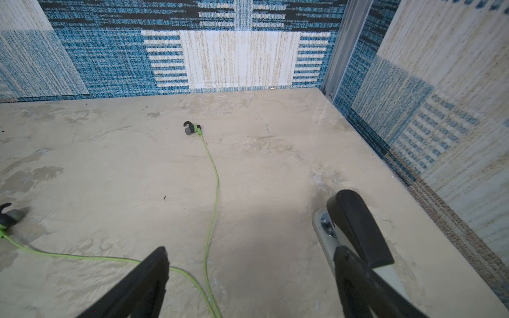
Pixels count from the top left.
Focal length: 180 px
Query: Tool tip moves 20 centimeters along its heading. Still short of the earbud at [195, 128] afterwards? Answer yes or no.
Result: Yes
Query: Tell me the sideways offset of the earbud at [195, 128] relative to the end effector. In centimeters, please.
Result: Left 10.1 centimeters
